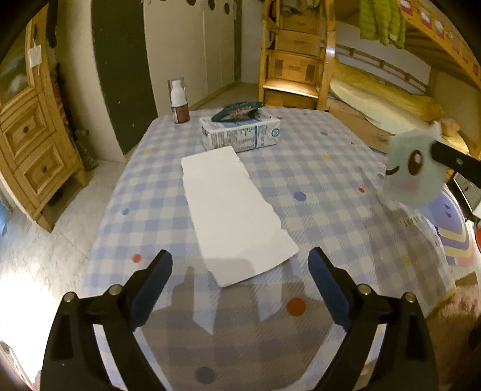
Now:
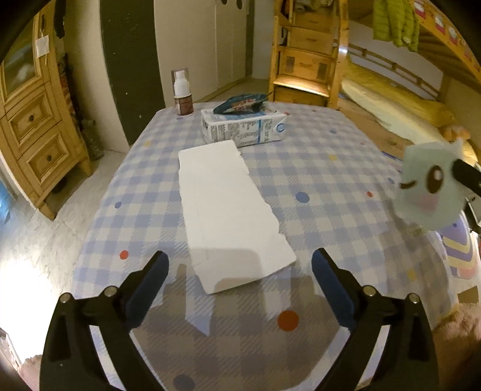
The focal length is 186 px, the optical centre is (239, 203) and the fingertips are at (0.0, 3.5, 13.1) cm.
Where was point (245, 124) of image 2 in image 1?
[242, 130]
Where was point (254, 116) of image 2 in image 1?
[250, 123]
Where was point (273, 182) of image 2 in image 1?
[272, 184]
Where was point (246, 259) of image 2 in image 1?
[253, 254]
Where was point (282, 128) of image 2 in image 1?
[277, 133]
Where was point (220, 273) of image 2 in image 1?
[230, 267]
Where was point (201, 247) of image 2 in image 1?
[211, 246]
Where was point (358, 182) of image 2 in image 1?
[350, 179]
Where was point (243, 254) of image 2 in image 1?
[249, 250]
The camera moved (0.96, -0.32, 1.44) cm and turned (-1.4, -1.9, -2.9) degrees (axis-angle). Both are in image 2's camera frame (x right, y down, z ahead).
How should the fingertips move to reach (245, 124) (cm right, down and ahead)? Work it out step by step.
Match in image 1: (242, 130)
Lens distortion: small
With the camera's turn undone = (242, 130) rotated by (1.4, 1.9, 2.9) degrees = (252, 125)
Disparity in x = 252 − 245 = 7 px, too small to triangulate
Depth ≈ 21.4 cm
Right of the camera ≈ 0.7 cm
Down from the camera ≈ -9.7 cm
From the fingertips = (right, down, depth) − fingertips = (0.7, -9.7, 21.4) − (0.0, 3.5, 13.1) = (0.7, -13.2, 8.3) cm
Between the fingers? no
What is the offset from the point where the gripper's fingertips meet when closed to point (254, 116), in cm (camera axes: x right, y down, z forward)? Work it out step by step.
Match in image 1: (250, 123)
Lens distortion: small
With the camera's turn undone = (250, 123) rotated by (1.4, 1.9, 2.9) degrees = (261, 118)
Disparity in x = 261 − 254 = 7 px, too small to triangulate
Depth ≈ 21.8 cm
Right of the camera ≈ 1.9 cm
Down from the camera ≈ -11.1 cm
From the fingertips = (right, down, depth) − fingertips = (1.9, -11.1, 21.8) − (0.0, 3.5, 13.1) = (1.9, -14.6, 8.7) cm
Between the fingers? no
